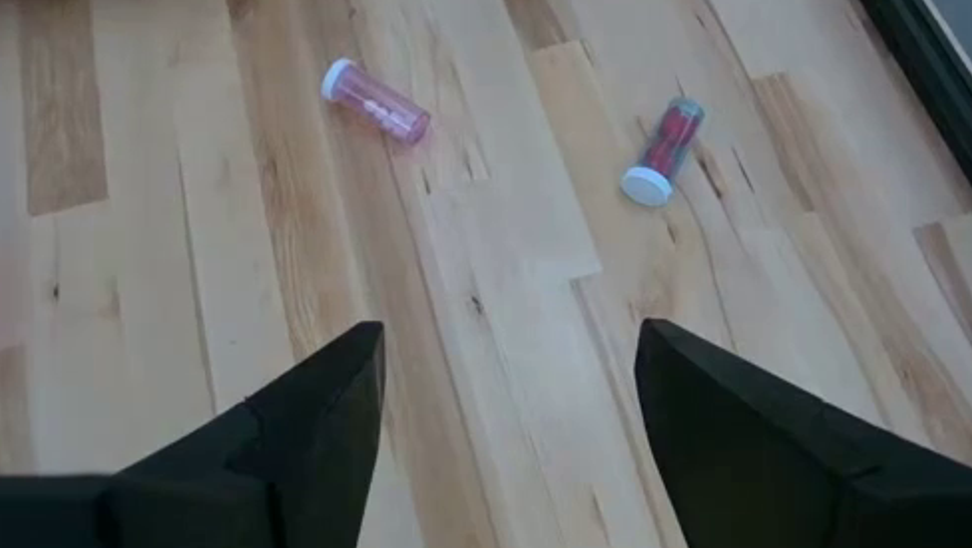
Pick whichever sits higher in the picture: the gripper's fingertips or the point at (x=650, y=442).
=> The gripper's fingertips
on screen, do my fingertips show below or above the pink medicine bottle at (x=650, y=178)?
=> Below
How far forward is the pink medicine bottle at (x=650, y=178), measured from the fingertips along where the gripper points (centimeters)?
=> 24.5 centimeters
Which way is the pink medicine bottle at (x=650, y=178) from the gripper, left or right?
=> Right
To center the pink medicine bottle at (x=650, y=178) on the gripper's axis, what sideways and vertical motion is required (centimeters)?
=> 9.6 centimeters right; 3.7 centimeters down
